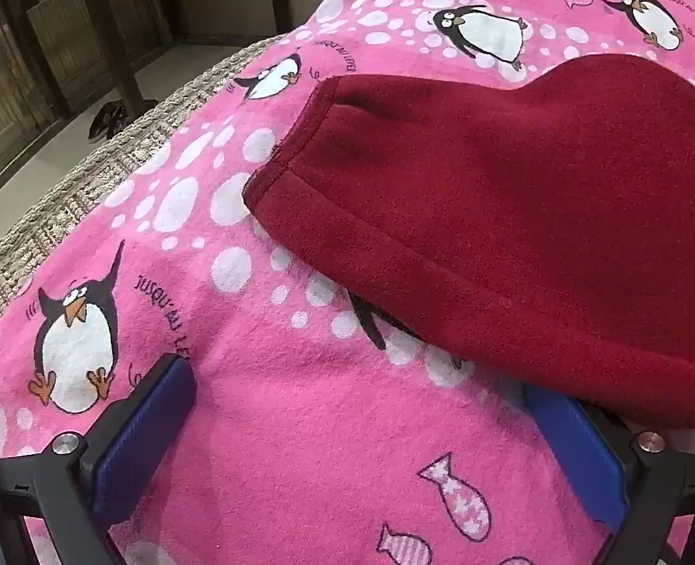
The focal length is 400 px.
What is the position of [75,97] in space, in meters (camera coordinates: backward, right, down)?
(-1.403, -1.295, -0.826)

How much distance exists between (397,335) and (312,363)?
2.4 centimetres

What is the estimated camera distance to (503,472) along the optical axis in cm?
8.6

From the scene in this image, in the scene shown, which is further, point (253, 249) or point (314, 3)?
point (314, 3)

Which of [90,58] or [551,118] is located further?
[90,58]

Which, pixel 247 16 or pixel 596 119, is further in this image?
pixel 247 16

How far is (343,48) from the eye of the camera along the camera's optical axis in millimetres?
168

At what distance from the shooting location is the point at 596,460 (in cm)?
6.7

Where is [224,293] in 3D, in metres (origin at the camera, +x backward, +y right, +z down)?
(-0.113, -0.036, 0.004)

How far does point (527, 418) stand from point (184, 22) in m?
2.32

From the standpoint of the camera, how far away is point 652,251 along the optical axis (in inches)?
3.10

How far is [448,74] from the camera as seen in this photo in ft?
0.51

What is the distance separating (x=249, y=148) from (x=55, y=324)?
9.5 cm

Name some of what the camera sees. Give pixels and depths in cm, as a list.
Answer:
- dark red fleece garment [587, 210]: 9.0 cm
- pink penguin-print blanket [296, 426]: 9.4 cm

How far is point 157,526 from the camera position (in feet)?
0.25

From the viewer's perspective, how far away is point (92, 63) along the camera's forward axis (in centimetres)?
140.0

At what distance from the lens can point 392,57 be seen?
0.16 m

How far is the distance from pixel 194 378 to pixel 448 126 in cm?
11.2
